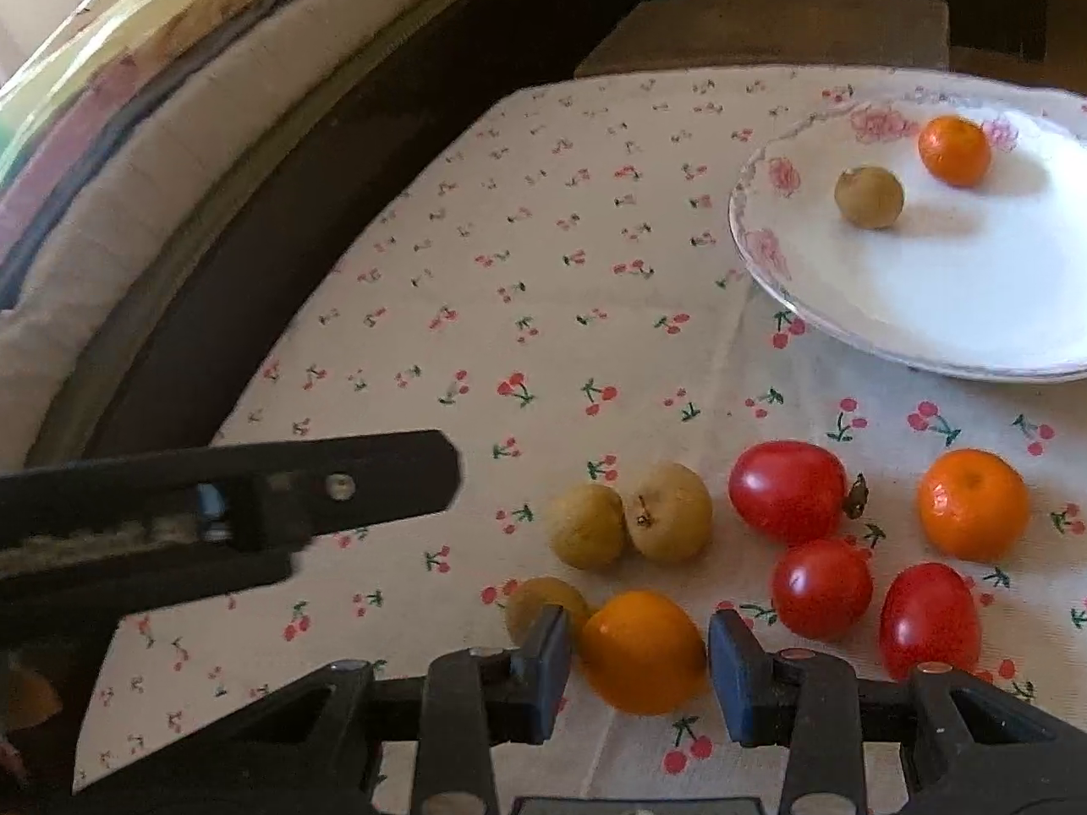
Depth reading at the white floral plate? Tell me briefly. The white floral plate sits about 206 mm away.
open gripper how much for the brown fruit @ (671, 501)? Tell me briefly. I'd put it at 25 mm.
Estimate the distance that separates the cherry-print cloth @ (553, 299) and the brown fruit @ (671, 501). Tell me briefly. It's about 136 mm.
